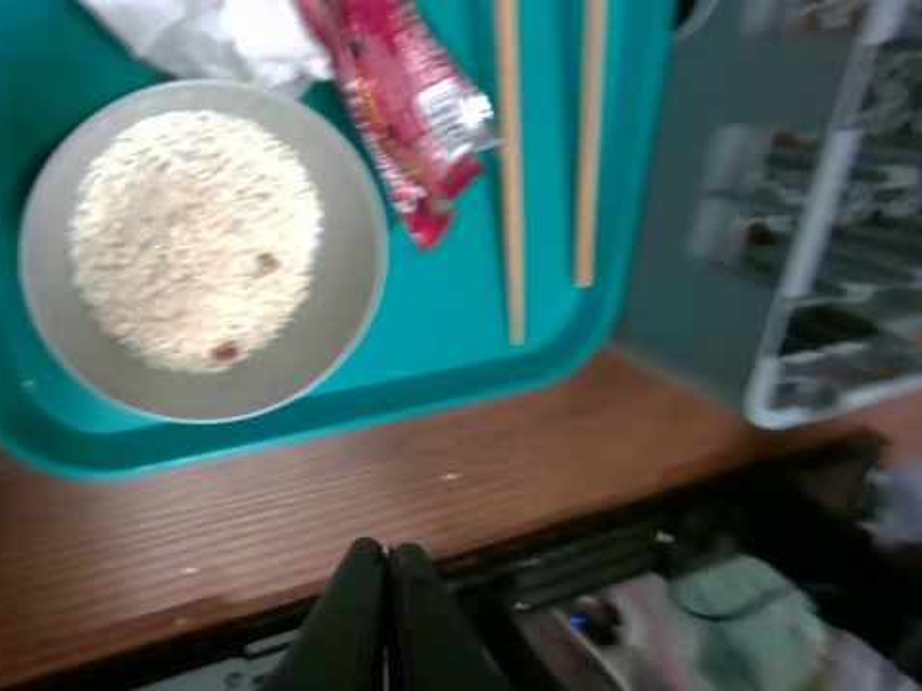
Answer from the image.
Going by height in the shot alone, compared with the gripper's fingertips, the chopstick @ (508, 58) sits higher.
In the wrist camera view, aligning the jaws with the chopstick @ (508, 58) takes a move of 4.8 cm to the right and 6.7 cm up.
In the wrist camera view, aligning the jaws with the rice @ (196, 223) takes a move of 7.1 cm to the left and 1.1 cm up.
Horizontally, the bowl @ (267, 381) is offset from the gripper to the left.
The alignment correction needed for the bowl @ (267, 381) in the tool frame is 4.7 cm to the left and 4.8 cm down.
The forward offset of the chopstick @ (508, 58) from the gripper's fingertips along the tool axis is 20.0 cm.
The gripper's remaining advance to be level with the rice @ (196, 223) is 16.0 cm.
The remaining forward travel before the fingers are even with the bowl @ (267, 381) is 14.4 cm.
